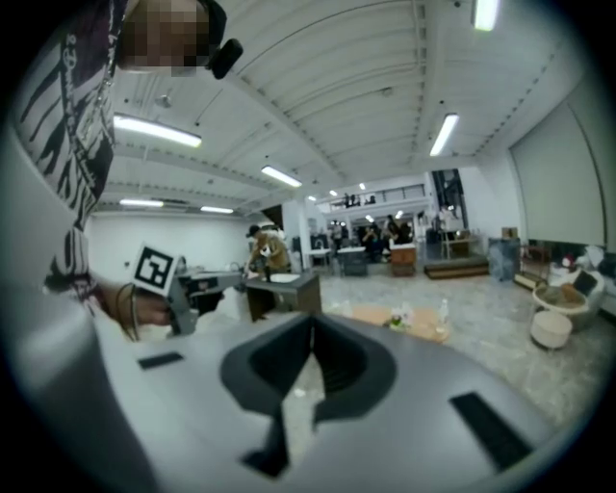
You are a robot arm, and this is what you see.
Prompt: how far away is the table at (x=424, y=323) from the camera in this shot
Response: Maybe 0.8 metres.

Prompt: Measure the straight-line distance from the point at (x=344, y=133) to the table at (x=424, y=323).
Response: Best guess: 2.8 metres.

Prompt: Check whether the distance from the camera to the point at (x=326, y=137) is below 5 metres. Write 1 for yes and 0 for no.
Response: 1

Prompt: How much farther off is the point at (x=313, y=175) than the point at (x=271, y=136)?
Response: Estimated 1.7 metres.

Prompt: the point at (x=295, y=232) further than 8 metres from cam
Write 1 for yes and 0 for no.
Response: 0

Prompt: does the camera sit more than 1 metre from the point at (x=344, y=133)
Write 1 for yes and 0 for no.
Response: 1

